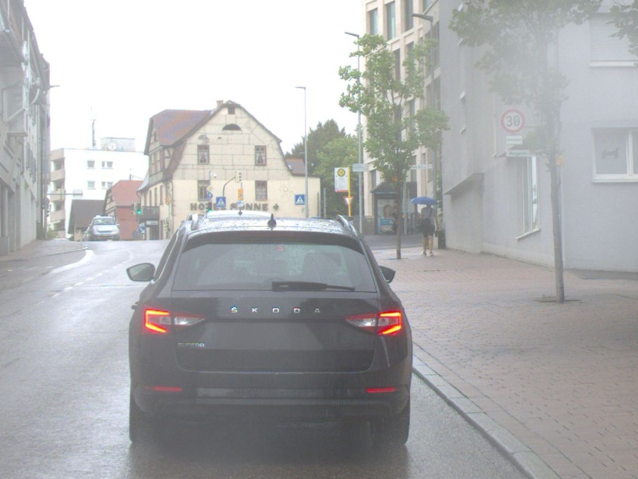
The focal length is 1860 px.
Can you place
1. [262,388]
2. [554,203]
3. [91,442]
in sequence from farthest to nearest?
1. [554,203]
2. [91,442]
3. [262,388]

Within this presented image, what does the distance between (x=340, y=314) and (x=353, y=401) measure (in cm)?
50

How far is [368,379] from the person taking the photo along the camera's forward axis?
10.7 meters

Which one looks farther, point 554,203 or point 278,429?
point 554,203

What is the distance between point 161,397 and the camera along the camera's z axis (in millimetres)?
10785

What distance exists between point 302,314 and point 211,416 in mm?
781

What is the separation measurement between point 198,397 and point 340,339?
0.88m

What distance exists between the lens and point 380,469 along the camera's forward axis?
1077cm

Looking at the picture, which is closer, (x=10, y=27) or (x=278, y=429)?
(x=278, y=429)

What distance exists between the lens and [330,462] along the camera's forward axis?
1073 cm

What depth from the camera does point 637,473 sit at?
35.0 feet

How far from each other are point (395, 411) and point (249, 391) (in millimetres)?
851

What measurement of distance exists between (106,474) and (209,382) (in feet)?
2.59

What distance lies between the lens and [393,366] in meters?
10.7

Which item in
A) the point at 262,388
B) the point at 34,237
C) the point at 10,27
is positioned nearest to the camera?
the point at 262,388

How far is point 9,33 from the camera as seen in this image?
61.9m

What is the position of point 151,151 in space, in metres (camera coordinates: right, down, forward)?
(-0.96, -0.50, 10.65)

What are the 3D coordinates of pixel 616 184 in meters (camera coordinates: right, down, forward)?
(6.99, -1.28, 43.60)

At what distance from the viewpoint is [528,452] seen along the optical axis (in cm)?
1160

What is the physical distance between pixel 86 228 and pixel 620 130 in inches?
1356

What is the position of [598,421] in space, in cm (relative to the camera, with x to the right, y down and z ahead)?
(196, 127, 1303)

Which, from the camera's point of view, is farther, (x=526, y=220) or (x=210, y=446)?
(x=526, y=220)

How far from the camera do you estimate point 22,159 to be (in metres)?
69.6
